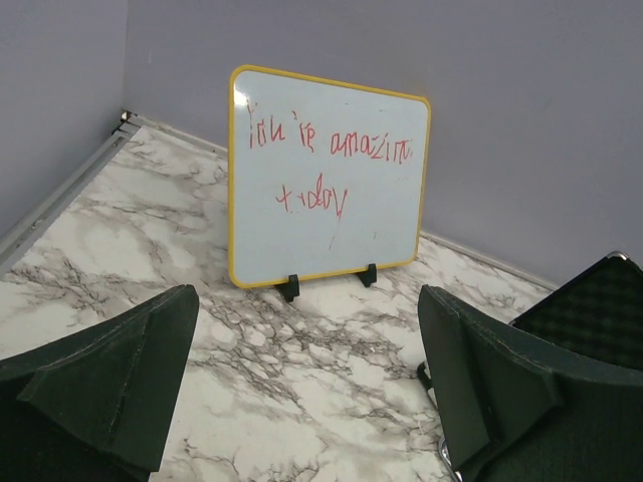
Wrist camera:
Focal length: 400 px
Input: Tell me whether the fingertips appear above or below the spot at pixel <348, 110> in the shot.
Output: below
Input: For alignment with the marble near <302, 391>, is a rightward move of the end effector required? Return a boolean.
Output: false
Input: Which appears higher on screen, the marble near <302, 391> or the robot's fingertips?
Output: the robot's fingertips
